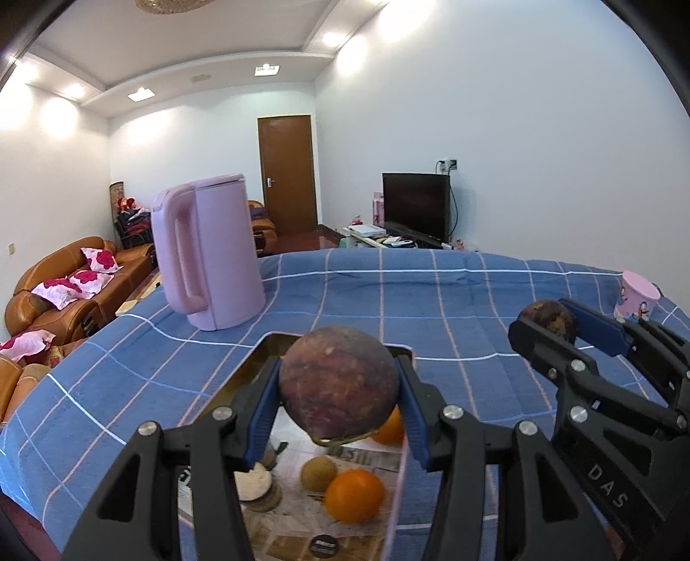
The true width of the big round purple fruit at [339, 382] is 4.6 centimetres.
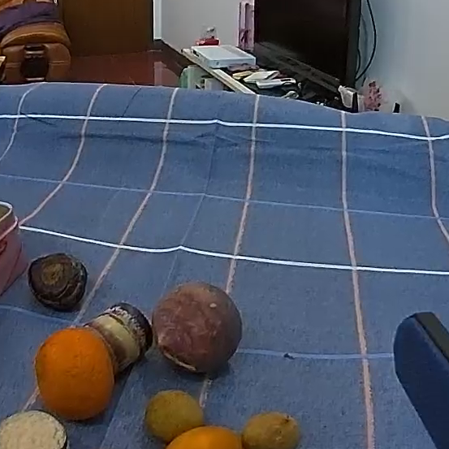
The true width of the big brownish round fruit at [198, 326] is 4.9 centimetres.
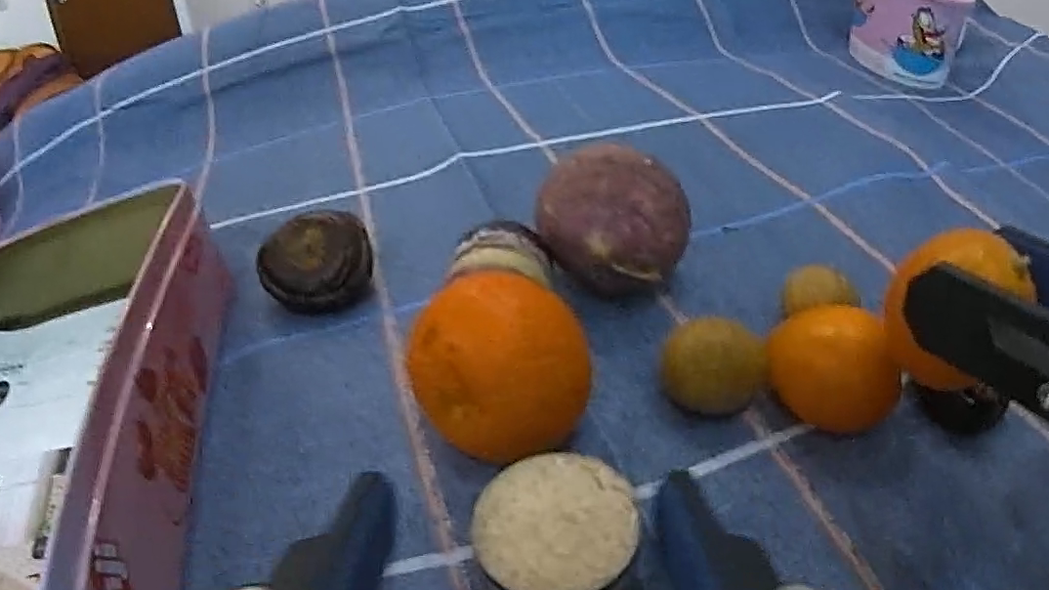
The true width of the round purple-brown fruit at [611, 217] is 4.9 centimetres.
